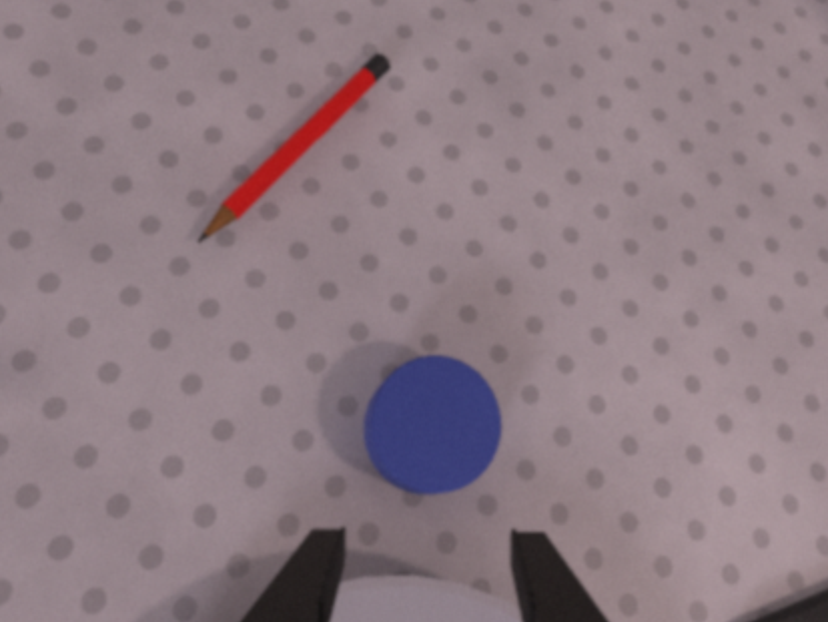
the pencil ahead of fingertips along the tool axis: 151 mm.
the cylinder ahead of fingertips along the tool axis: 111 mm.
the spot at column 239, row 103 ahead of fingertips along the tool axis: 161 mm.
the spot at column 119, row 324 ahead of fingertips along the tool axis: 121 mm.
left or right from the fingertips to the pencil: Left.
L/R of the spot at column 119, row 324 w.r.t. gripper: Left.
